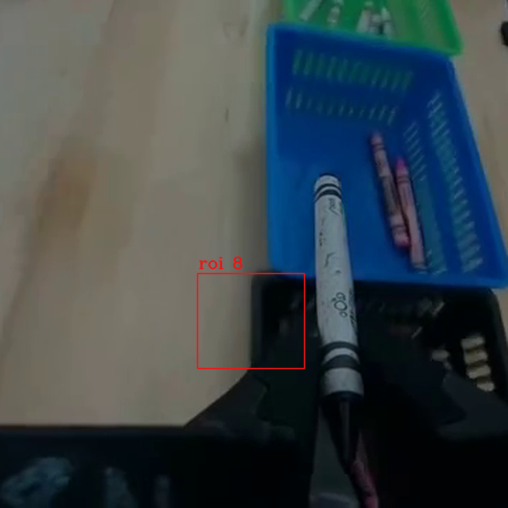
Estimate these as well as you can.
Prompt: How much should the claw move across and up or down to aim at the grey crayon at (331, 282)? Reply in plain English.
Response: In the plane at right angles to the fingers, the tool must move to align with the grey crayon at (331, 282) by 0.003 m to the left and 0.015 m up.

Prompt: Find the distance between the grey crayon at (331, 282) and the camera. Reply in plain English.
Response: Relative to the camera, the grey crayon at (331, 282) sits at a depth of 0.103 m.

